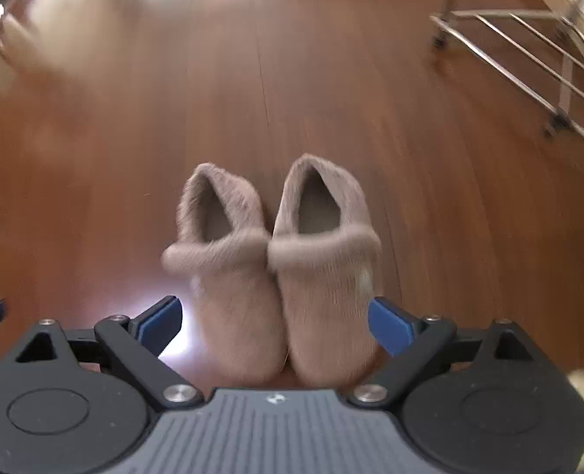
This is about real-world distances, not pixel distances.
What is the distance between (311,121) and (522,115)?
410mm

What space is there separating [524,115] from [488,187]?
0.18m

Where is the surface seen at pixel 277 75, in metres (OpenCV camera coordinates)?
(-0.023, -0.300, 0.540)

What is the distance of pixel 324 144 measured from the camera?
502mm

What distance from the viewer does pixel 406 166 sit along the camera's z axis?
18.95 inches

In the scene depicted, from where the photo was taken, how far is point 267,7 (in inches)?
22.91

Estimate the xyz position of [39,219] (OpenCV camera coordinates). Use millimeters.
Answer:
(-582, -32, 572)

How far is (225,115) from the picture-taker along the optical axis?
21.21 inches

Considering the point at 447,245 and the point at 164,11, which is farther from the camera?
the point at 164,11

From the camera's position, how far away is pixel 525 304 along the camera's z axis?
0.40 meters

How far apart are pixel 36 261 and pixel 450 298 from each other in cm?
82.1

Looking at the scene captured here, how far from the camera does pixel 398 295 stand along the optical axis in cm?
44.8

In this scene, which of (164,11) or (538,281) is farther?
(164,11)

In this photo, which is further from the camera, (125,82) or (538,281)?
(125,82)

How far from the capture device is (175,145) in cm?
54.2

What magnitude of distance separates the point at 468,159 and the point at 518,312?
26.1cm

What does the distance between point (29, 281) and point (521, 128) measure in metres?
1.07

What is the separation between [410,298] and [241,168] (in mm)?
337

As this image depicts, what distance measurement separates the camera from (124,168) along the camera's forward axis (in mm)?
550

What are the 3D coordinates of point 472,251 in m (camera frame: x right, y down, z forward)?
(0.280, 0.026, 0.439)

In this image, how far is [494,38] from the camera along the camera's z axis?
0.48 metres
